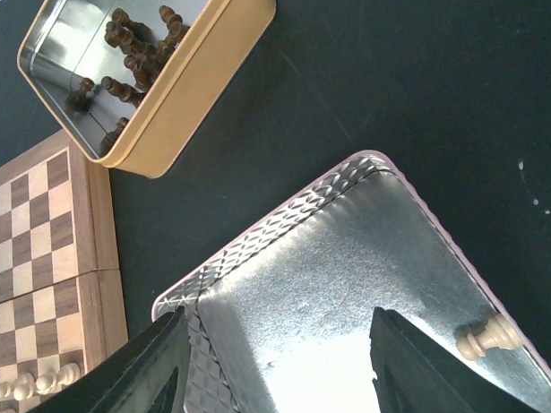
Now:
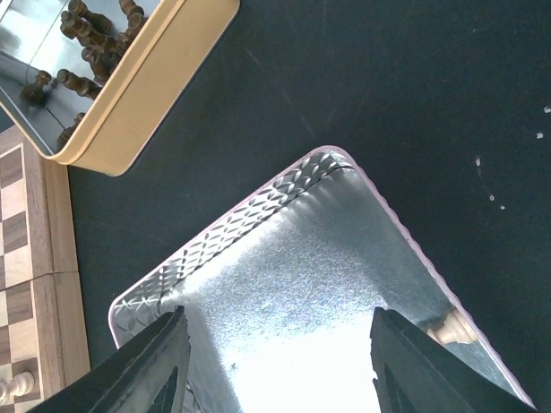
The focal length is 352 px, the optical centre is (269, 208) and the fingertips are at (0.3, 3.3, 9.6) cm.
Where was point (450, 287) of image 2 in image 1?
[493, 292]
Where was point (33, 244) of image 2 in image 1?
[78, 242]
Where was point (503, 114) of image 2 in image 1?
[548, 115]
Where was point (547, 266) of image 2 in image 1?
out of view
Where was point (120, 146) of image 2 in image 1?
[160, 150]
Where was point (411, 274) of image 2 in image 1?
[450, 278]
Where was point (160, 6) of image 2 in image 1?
[202, 15]
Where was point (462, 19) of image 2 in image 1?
[505, 20]
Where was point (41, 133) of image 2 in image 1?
[86, 138]
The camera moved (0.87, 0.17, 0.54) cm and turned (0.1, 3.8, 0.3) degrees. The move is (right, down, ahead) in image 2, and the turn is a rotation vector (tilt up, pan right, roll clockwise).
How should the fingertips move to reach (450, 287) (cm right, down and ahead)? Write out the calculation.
In image 1: (493, 292)
Lens distortion: small, but the shift is too small to rely on once the turn is undone
Estimated depth ≈ 18.4 cm
Right of the camera ≈ 9.6 cm
Down from the camera ≈ 4.2 cm
From the fingertips = (right, down, depth) - fingertips = (9.6, 4.2, 18.4) - (0.3, 3.3, 9.6) = (9.3, 0.9, 8.8) cm
If I closed now, would that point be between the fingertips? no
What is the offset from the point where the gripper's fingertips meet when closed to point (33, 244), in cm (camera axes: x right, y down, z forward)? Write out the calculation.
In image 1: (78, 242)
Lens distortion: small, but the shift is too small to rely on once the turn is undone
Estimated depth ≈ 27.9 cm
Right of the camera ≈ -19.0 cm
Down from the camera ≈ 2.9 cm
From the fingertips = (right, down, depth) - fingertips = (-19.0, 2.9, 27.9) - (0.3, 3.3, 9.6) = (-19.3, -0.4, 18.3) cm
If I closed now, would that point be between the fingertips? no
